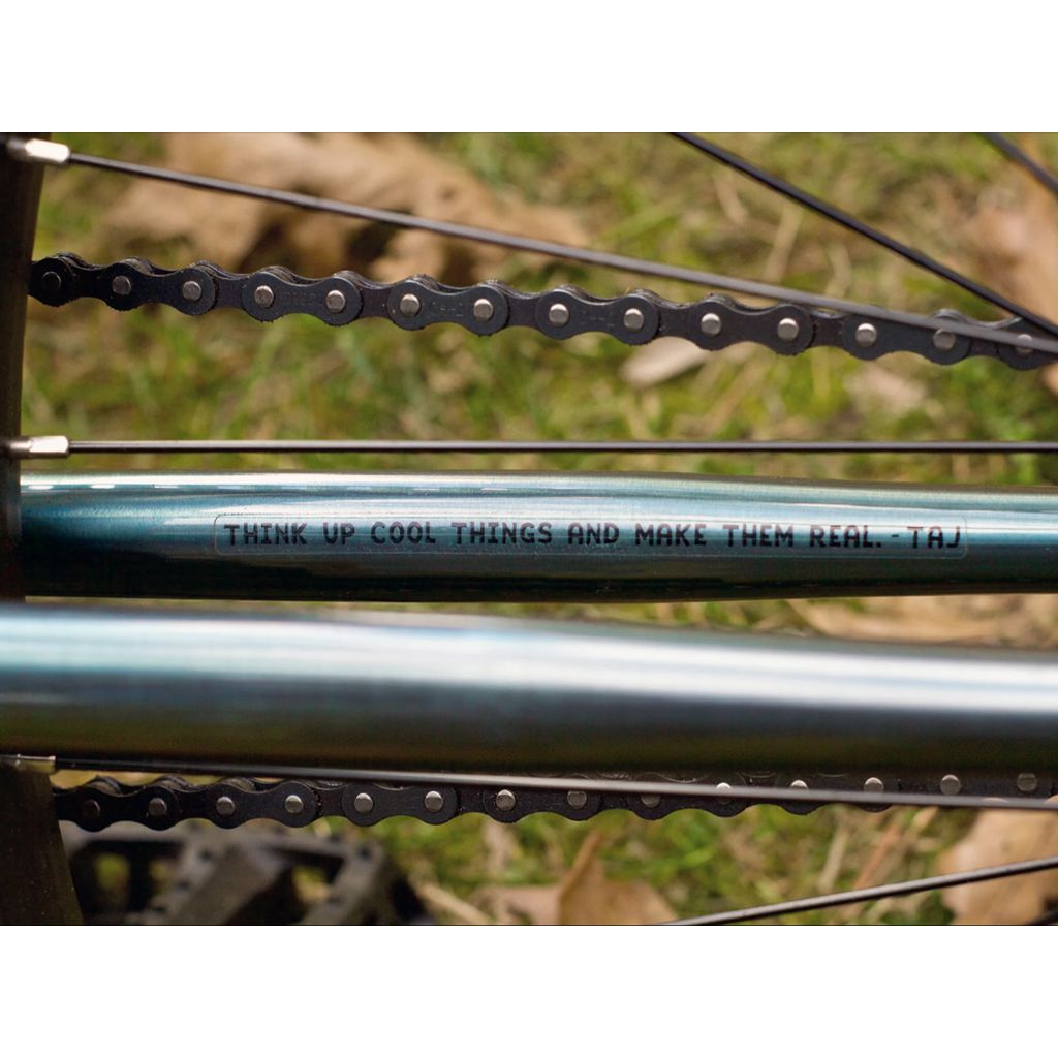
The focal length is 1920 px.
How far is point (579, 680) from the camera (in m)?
0.270
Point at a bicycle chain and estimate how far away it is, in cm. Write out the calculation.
Pixel: (511, 312)
Opposite edges: (30, 282), (1045, 356)
Span in pixels = sqrt((1045 - 30)^2 + (356 - 282)^2) = 1018 px
Actual span ≈ 17.6 cm
Distance = focal length * actual span / span in pixels = 1920 * 17.6 / 1018 = 33.2 cm
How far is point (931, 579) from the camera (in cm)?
32.1
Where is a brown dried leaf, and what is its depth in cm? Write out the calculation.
Pixel: (329, 234)
Opposite edges: (130, 195), (579, 225)
Span in pixels = sqrt((579 - 130)^2 + (225 - 195)^2) = 450 px
Actual span ≈ 11.1 cm
Distance = focal length * actual span / span in pixels = 1920 * 11.1 / 450 = 47.4 cm
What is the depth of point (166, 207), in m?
0.484
